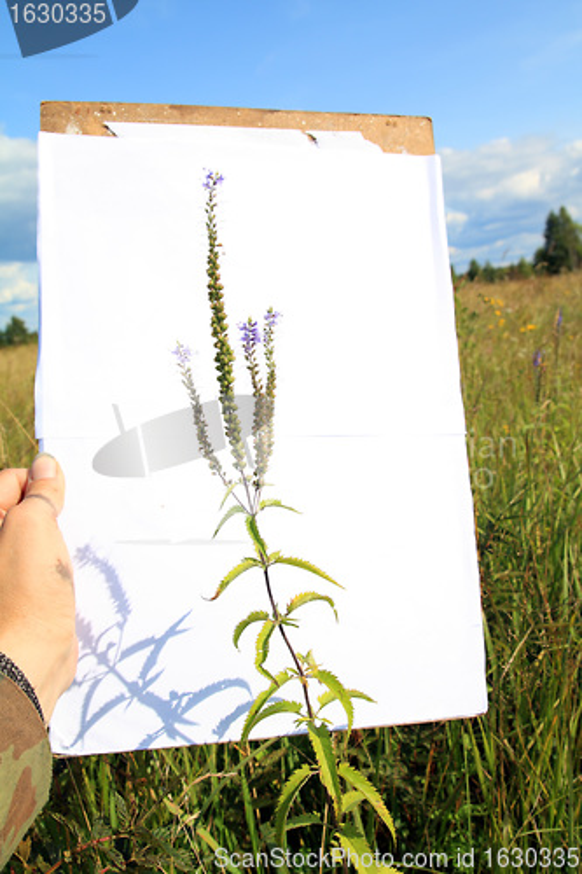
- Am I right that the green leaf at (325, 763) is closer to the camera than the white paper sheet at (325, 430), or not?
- yes
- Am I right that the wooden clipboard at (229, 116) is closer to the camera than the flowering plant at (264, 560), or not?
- no
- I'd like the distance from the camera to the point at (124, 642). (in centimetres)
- 44.4 cm
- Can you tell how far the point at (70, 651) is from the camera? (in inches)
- 17.2 in
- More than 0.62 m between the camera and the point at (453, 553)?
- no
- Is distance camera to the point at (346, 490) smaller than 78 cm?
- yes
